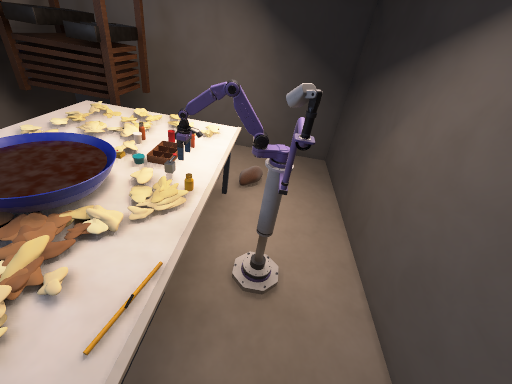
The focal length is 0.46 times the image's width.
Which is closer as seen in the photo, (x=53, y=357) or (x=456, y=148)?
(x=53, y=357)

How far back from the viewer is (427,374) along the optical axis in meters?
1.206

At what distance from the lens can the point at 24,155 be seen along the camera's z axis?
1.312 metres

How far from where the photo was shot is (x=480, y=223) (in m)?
1.071

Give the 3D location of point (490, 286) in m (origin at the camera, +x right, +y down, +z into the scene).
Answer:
(0.930, 0.375, 0.979)

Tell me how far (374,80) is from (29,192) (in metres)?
2.884

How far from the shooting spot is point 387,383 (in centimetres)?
144.7

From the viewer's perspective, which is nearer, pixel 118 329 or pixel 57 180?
pixel 118 329

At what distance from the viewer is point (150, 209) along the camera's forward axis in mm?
1223

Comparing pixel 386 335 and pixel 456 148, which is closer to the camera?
pixel 456 148

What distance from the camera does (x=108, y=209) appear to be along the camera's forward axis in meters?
1.220

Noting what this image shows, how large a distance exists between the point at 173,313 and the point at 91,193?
0.900m

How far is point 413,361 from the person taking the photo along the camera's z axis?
4.306ft

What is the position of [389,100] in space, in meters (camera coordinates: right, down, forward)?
(1.149, -0.788, 2.127)

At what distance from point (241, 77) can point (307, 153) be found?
1507 millimetres

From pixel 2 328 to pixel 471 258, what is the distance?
67.74 inches

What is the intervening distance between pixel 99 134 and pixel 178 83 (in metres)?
2.035

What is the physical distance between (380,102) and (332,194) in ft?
4.006

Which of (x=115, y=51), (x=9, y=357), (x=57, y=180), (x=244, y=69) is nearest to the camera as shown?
(x=9, y=357)

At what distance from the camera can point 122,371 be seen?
683 mm

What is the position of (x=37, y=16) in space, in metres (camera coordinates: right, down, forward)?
(-1.986, -1.595, 2.245)

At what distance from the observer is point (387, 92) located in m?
2.192

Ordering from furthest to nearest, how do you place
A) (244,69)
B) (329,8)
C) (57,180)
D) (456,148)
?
(244,69)
(329,8)
(456,148)
(57,180)
